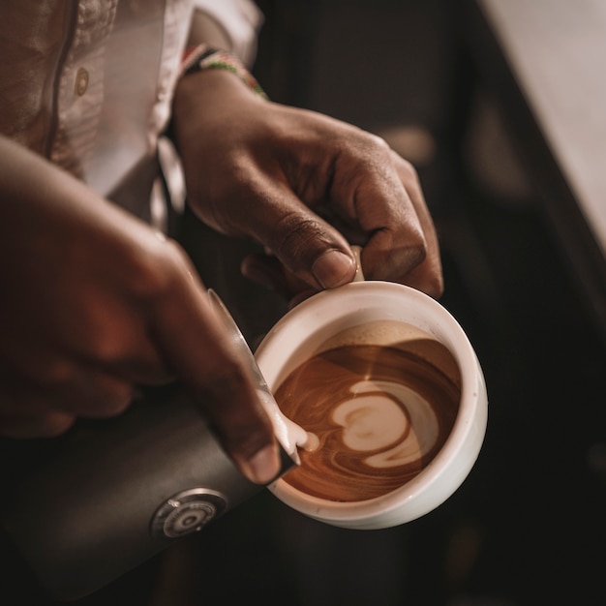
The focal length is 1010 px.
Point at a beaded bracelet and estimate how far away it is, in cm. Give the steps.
Location: (218, 63)
Edge pixels: (184, 53), (266, 95)
Size in pixels = sqrt((266 - 184)^2 + (95 - 53)^2) = 92 px
True size ≈ 5.0 cm
Depth = focal length * true size / size in pixels = 1010 * 5.0 / 92 = 54.9 cm
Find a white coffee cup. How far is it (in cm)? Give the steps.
Location: (413, 319)
Edge pixels: (346, 285), (425, 513)
Size in pixels = sqrt((425 - 346)^2 + (513 - 285)^2) = 241 px
True size ≈ 9.6 cm
Depth = focal length * true size / size in pixels = 1010 * 9.6 / 241 = 40.2 cm
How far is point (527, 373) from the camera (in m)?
0.65
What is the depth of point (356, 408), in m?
0.44
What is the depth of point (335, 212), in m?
0.50
